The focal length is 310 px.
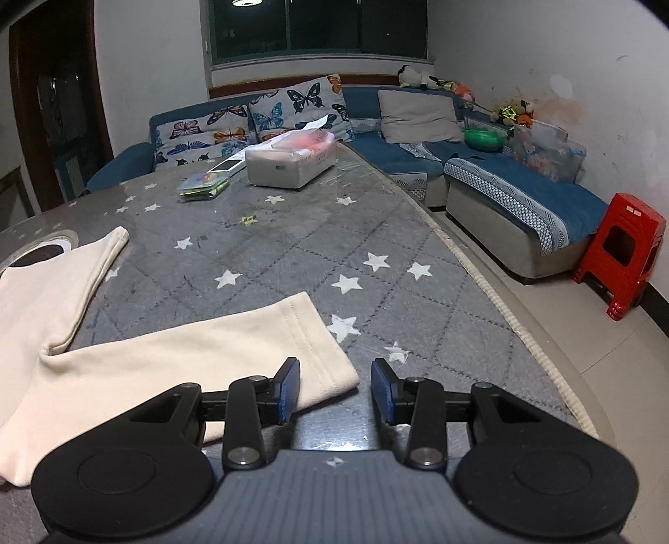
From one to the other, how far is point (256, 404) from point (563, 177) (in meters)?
1.938

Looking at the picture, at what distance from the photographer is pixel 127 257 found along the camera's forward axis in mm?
286

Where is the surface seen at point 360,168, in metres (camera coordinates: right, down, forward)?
(0.040, -0.184, 0.449)

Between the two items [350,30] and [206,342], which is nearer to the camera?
[206,342]

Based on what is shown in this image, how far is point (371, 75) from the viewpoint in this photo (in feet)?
6.666

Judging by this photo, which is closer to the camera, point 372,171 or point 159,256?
point 159,256

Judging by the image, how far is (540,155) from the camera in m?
1.360

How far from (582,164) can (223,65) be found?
8.650 feet

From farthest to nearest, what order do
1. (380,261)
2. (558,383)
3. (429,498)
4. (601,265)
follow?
(601,265), (380,261), (558,383), (429,498)

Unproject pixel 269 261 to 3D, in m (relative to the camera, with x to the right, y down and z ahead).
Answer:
(-0.056, -0.024, 0.266)

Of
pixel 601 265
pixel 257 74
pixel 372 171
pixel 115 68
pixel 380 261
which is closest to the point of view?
pixel 380 261

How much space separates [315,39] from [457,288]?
9.616 feet

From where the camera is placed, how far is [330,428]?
0.151 metres

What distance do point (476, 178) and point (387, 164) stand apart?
460 millimetres

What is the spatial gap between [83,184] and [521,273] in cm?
414.6

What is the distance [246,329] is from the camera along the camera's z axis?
19.4cm

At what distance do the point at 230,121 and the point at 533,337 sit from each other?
1952 millimetres

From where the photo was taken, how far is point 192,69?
4.990 feet

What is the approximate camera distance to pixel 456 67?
6.837 ft

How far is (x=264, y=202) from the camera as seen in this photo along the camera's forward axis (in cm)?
36.6

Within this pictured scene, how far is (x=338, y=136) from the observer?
5.953 ft

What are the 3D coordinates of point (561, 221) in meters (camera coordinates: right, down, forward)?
(0.943, -0.282, 1.015)

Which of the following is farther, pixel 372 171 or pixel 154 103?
pixel 154 103
